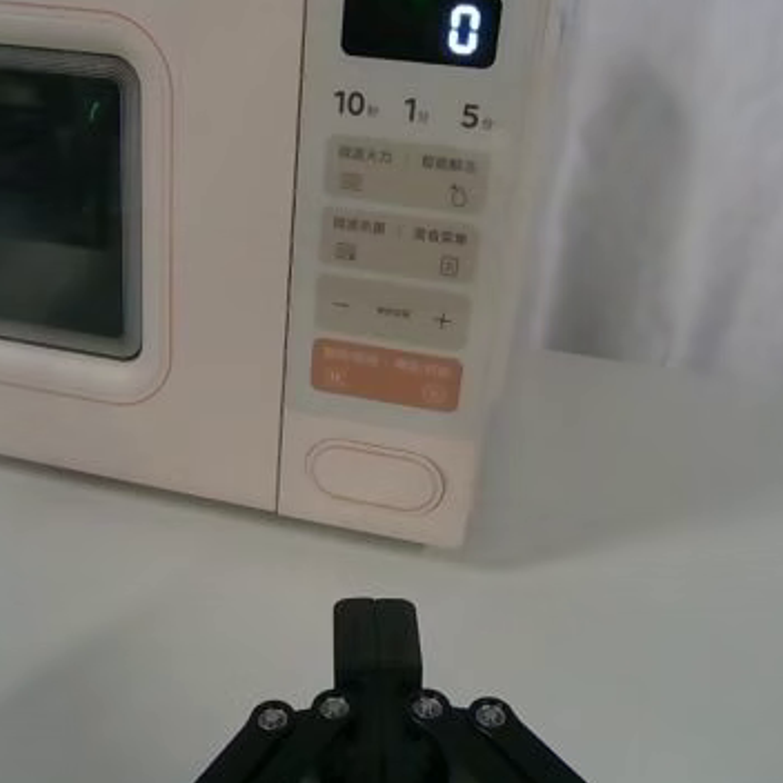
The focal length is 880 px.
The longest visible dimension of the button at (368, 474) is 58 mm.
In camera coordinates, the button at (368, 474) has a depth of 366 mm.
